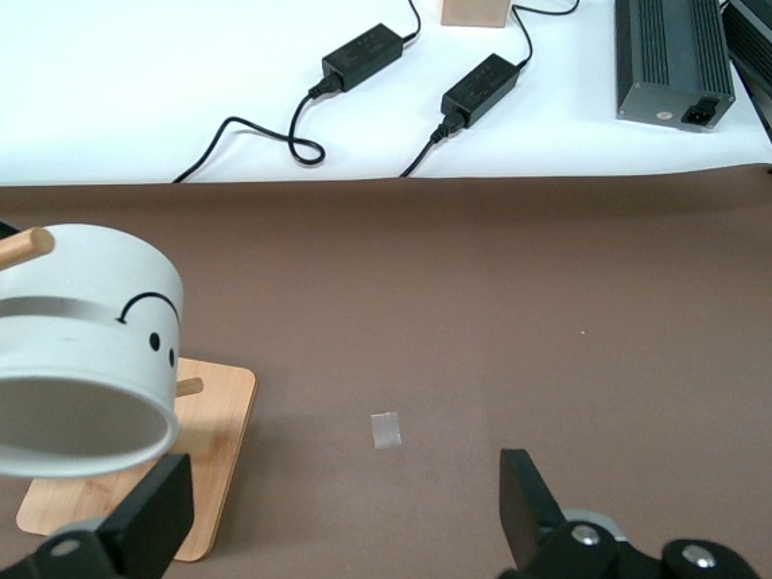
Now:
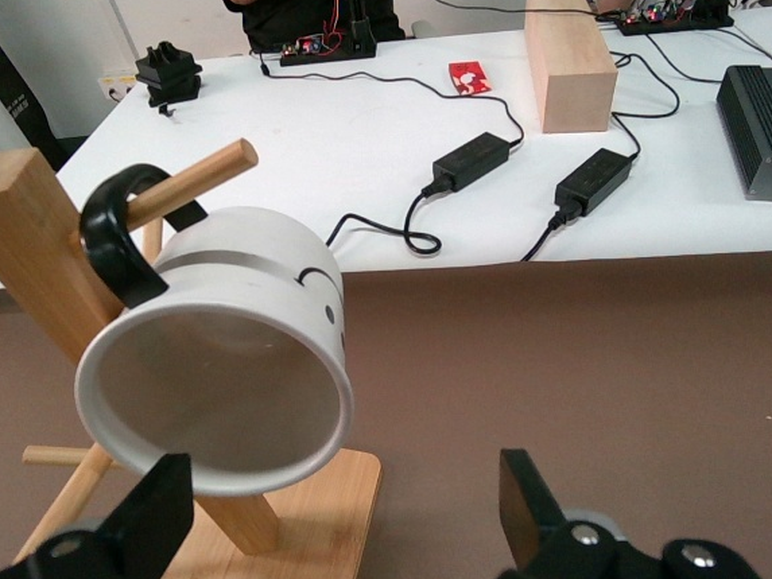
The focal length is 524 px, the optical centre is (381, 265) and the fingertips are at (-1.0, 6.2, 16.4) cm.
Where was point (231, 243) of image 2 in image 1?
[50, 285]
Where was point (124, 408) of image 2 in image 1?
out of view
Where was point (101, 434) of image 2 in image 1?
out of view
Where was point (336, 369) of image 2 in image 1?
[155, 403]
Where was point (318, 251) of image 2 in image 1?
[149, 268]
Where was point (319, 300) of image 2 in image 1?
[143, 332]
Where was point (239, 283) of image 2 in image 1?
[55, 340]
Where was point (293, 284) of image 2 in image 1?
[113, 326]
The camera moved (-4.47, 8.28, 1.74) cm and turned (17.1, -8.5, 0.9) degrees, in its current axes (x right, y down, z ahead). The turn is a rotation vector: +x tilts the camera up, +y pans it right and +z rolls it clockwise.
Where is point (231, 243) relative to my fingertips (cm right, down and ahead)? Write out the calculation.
In image 1: (50, 285)
Lens distortion: small
With the camera's turn undone = (50, 285) rotated by (-17.1, 8.5, -0.9) degrees = (137, 445)
Disparity in y = 445 - 243 = 202 px
Pixels from centre = 445 - 265 = 180 px
Depth = (focal length · move down - pixels from centre · move ahead) / disparity = (524 · 8.28 - 180 · 1.74) / 202 = (4338.72 - 313.2) / 202 = 4025.52 / 202 = 19.9 cm
Right of the camera = (x - centre x) · depth / focal length = (231 - 381) · 19.9 / 524 = -5.7 cm
Down from the camera = (y - centre y) · depth / focal length = (243 - 265) · 19.9 / 524 = -0.8 cm
Offset = (right, down, depth) - fingertips = (-5.7, -0.8, 19.9) - (-1.0, 6.2, 16.4) = (-4.7, -7.0, 3.5) cm
Is that point where the fingertips would close? no
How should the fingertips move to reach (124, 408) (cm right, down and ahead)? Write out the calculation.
In image 1: out of view, so can't triangulate
Estimated depth ≈ 19.7 cm
Right of the camera = (x - centre x) · depth / focal length = (124 - 381) · 19.7 / 524 = -9.7 cm
Down from the camera = (y - centre y) · depth / focal length = (408 - 265) · 19.7 / 524 = 5.4 cm
Offset = (right, down, depth) - fingertips = (-9.7, 5.4, 19.7) - (-1.0, 6.2, 16.4) = (-8.7, -0.8, 3.3) cm
Is that point where the fingertips would close? no
